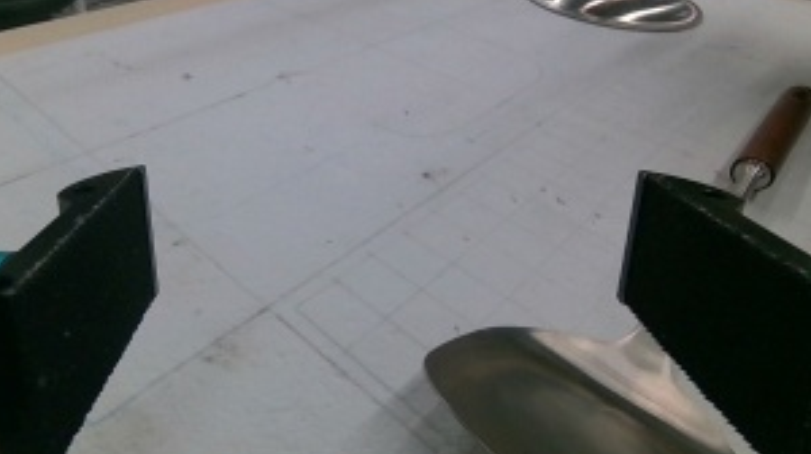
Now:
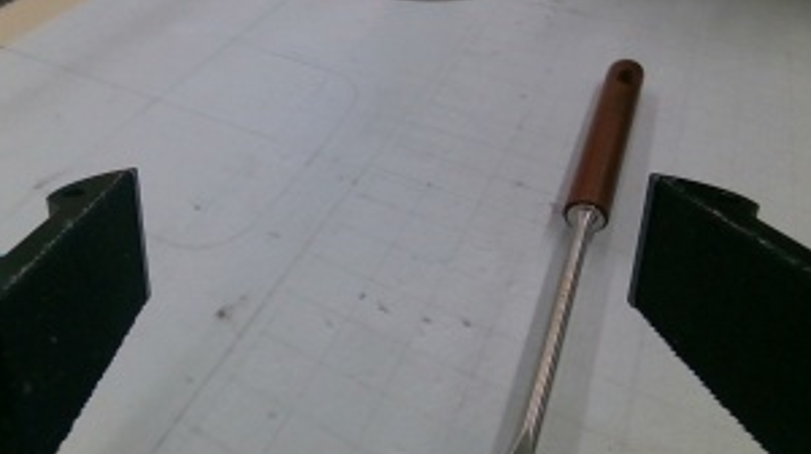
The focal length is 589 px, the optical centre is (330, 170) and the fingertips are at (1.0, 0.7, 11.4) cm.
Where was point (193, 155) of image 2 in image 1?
[403, 83]
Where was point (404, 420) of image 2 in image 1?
[575, 266]
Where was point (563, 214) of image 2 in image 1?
[729, 174]
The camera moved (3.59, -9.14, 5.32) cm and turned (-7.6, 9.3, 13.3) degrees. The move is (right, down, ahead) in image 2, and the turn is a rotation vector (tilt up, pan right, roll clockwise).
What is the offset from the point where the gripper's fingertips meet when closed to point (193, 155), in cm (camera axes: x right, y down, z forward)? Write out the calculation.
Match in image 1: (403, 83)
Lens distortion: small
With the camera's turn undone = (403, 83) rotated by (7.6, -9.3, -13.3) degrees = (277, -2)
Disparity in y = -2 - 155 = -157 px
Pixels from centre = -2 - 170 = -172 px
Depth = (focal length * move down - pixels from centre * move ahead) / disparity = (589 * (-9.14) - (-172) * 5.32) / (-157) = (-5383.46 - (-915.04)) / (-157) = -4468.42 / (-157) = 28.5 cm
Right of the camera = (x - centre x) * depth / focal length = (193 - 330) * 28.5 / 589 = -6.6 cm
Down from the camera = (y - centre y) * depth / focal length = (155 - 170) * 28.5 / 589 = -0.7 cm
From the fingertips = (right, down, depth) - fingertips = (-6.6, -0.7, 28.5) - (1.0, 0.7, 11.4) = (-7.6, -1.4, 17.1) cm
Between the fingers? no
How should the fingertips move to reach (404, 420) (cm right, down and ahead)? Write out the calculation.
Match in image 1: (575, 266)
Lens distortion: small
With the camera's turn undone = (575, 266) rotated by (7.6, -9.3, -13.3) degrees = (474, 140)
Disparity in y = 140 - 420 = -280 px
Pixels from centre = 140 - 170 = -30 px
Depth = (focal length * move down - pixels from centre * move ahead) / disparity = (589 * (-9.14) - (-30) * 5.32) / (-280) = (-5383.46 - (-159.6)) / (-280) = -5223.86 / (-280) = 18.7 cm
Right of the camera = (x - centre x) * depth / focal length = (404 - 330) * 18.7 / 589 = 2.3 cm
Down from the camera = (y - centre y) * depth / focal length = (420 - 170) * 18.7 / 589 = 7.9 cm
From the fingertips = (right, down, depth) - fingertips = (2.3, 7.9, 18.7) - (1.0, 0.7, 11.4) = (1.3, 7.2, 7.3) cm
Between the fingers? no
